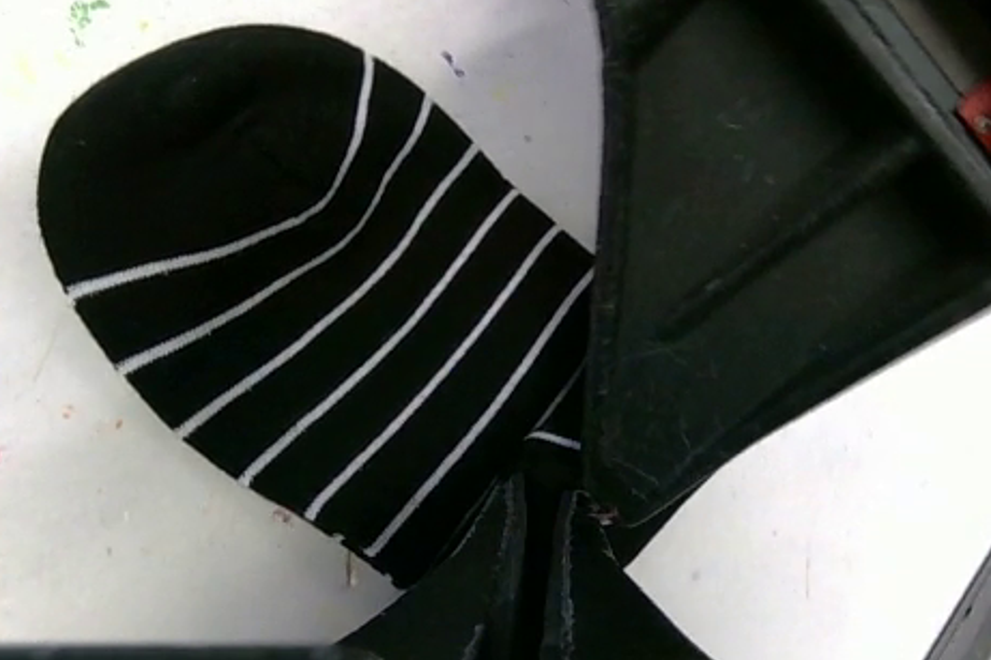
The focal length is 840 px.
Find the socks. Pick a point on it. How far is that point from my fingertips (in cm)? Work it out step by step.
Where the fingertips would meet: at (550, 507), depth ≈ 14.9 cm
Socks: at (308, 295), depth ≈ 14.9 cm
Forward = object depth - fingertip depth = 14.9 - 14.9 = 0.0 cm
Right of the fingertips ≈ -4.3 cm
Down from the fingertips ≈ -3.7 cm
Total distance = √(forward² + right² + down²) = √(0.0² + (-4.3)² + (-3.7)²) = 5.7 cm
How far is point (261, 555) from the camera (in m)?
0.14
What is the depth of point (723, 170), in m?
0.12
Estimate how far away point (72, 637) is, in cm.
12.3
